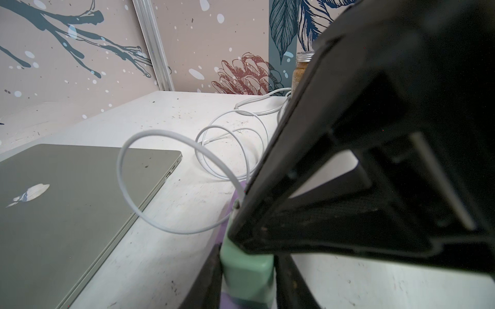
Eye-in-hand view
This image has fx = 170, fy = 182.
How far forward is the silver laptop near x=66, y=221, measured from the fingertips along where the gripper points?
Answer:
6.7 centimetres.
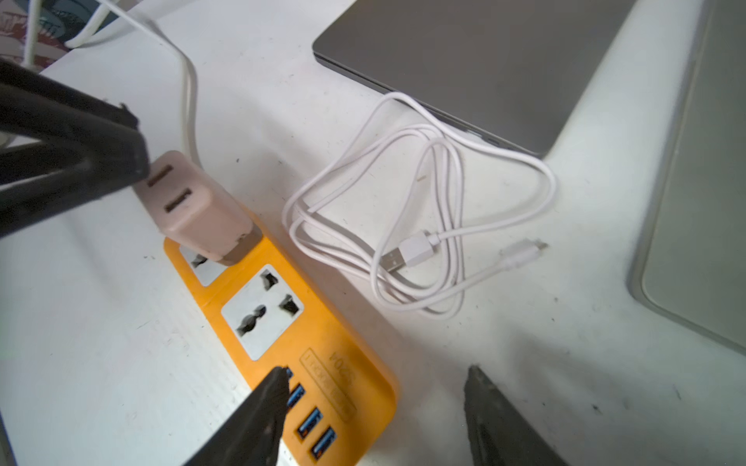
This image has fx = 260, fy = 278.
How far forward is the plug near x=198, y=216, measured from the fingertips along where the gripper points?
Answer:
4.0 centimetres.
